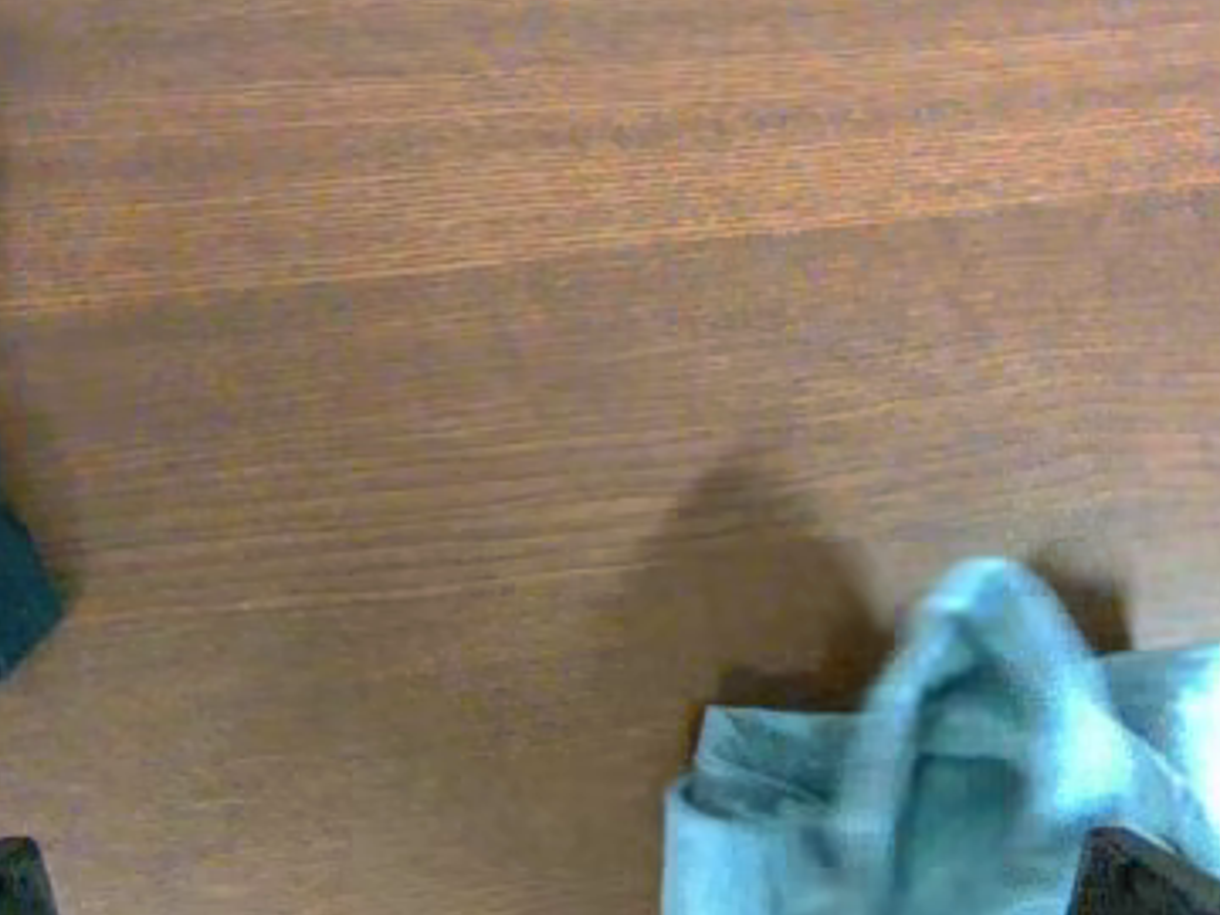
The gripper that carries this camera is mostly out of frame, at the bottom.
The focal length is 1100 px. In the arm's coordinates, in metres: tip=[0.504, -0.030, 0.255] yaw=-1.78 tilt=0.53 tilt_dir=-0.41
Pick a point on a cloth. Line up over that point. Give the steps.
Cloth: pixel (882, 825)
Spot straight below the gripper: (470, 658)
Error right in the image ~ 0.133 m
Error up in the image ~ -0.052 m
Image right, in the arm's axes = (cos(yaw), sin(yaw)) = (cos(-1.78), sin(-1.78)) = (-0.208, -0.978)
Image up, in the arm's axes = (-sin(yaw), cos(yaw)) = (0.978, -0.208)
Move = error right * image right + error up * image up = 0.133 * (-0.208, -0.978) + (-0.052) * (0.978, -0.208) = (-0.079, -0.119) m
Target = tip + move = (0.504, -0.030) + (-0.079, -0.119) = (0.425, -0.149) m
Length of the move = sqrt((-0.079)**2 + (-0.119)**2) = 0.143 m
Lined up already (within 0.02 m)? 0.143 >= 0.02, so no
